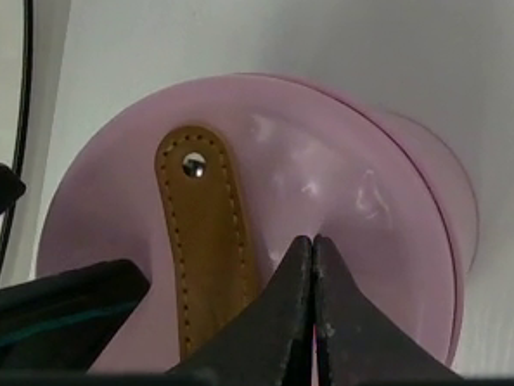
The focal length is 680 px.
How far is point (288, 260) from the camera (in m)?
0.130
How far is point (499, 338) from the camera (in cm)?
29.7
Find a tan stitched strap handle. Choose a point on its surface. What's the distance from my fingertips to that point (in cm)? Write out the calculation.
Where the fingertips would meet: at (311, 255), depth ≈ 14.9 cm
Tan stitched strap handle: at (194, 163), depth ≈ 15.6 cm
Ahead = object depth - fingertip depth = 15.6 - 14.9 = 0.7 cm
Right of the fingertips ≈ -2.7 cm
Down from the fingertips ≈ -2.0 cm
Straight-line distance = sqrt(ahead^2 + right^2 + down^2) = sqrt(0.7^2 + (-2.7)^2 + (-2.0)^2) = 3.4 cm
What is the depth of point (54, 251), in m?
0.173
